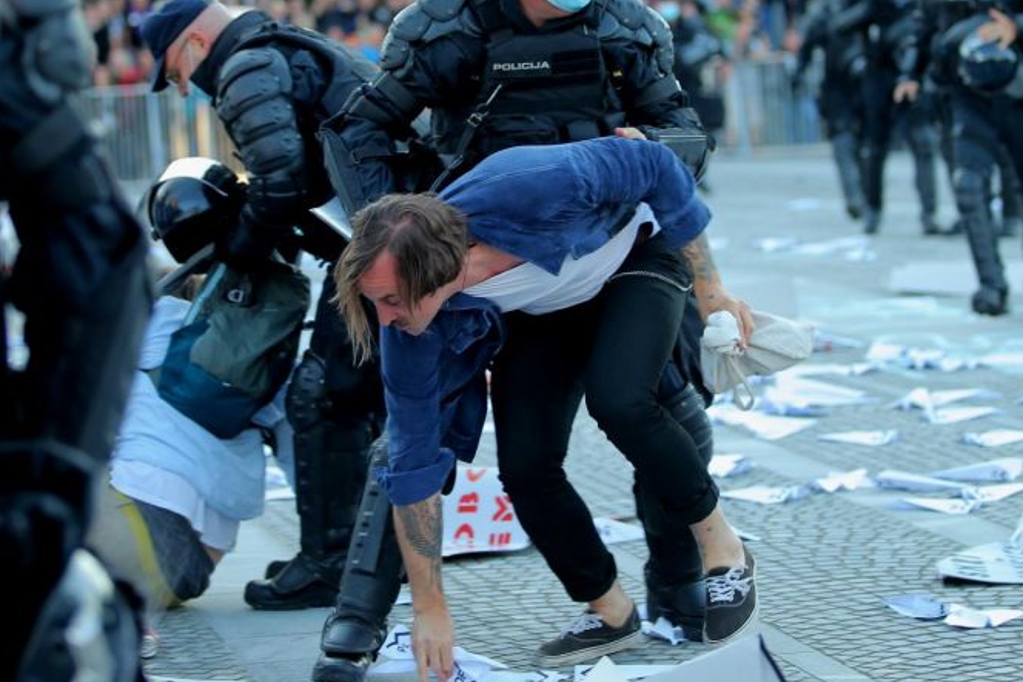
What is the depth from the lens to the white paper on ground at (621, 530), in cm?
678.9
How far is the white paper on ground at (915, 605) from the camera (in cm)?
563.7
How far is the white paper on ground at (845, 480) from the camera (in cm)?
736.3
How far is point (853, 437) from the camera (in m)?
8.164
